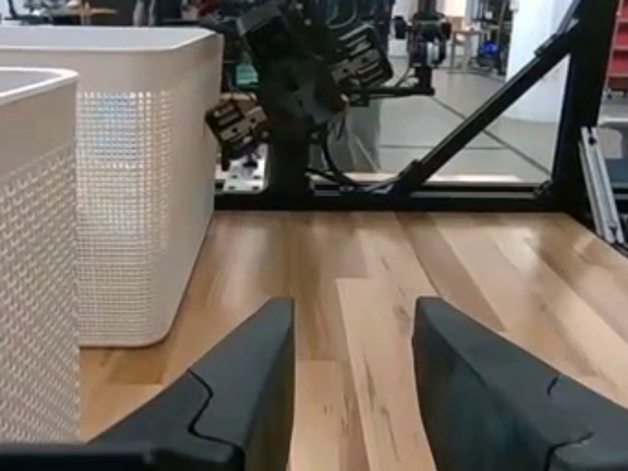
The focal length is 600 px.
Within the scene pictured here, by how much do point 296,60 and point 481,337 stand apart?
50.7 cm

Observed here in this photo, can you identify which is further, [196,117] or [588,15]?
[588,15]

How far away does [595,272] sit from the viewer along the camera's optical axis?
2.022 ft

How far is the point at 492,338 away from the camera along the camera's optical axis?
0.087 meters

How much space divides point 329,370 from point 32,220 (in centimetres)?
29.4

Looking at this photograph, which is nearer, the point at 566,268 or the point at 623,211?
the point at 566,268

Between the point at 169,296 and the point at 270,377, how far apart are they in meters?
0.403

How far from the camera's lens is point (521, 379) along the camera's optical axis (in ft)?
0.242

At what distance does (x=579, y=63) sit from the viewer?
723 mm

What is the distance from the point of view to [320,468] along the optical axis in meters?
0.349

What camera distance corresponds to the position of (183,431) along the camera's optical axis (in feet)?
0.200

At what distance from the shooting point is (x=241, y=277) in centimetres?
58.3

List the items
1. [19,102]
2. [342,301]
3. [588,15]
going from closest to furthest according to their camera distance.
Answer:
[19,102] → [342,301] → [588,15]

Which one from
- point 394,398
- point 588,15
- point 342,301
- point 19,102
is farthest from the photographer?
point 588,15

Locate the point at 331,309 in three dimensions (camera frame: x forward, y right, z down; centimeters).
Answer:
(52.8, 1.5, 6.4)

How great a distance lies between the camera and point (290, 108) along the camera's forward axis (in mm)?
560

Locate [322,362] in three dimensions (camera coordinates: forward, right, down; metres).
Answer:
(0.449, 0.006, 0.095)

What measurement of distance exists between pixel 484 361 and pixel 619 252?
2.195ft

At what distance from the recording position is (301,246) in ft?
2.164

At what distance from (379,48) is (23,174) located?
0.450m

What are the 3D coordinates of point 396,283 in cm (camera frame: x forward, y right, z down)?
(58.0, 7.9, 4.6)

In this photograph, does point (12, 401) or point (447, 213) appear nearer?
point (12, 401)

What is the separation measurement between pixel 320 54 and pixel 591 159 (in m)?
0.396
